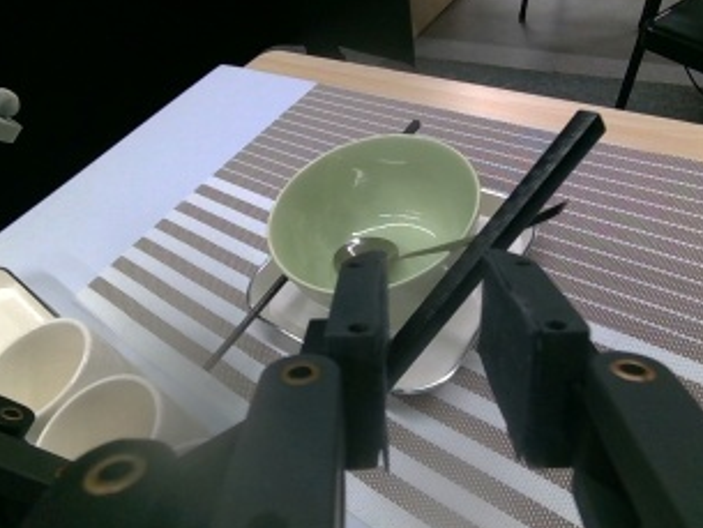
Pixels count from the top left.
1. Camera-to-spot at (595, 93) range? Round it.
About 137 cm.
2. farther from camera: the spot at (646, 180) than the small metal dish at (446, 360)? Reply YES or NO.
YES.
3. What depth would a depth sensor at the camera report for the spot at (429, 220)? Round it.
About 32 cm.
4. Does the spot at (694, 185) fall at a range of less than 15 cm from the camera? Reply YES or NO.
NO.
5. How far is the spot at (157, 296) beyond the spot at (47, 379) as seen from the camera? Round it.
About 7 cm.
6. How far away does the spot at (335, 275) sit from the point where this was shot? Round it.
About 32 cm.
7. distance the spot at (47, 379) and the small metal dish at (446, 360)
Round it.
About 23 cm.
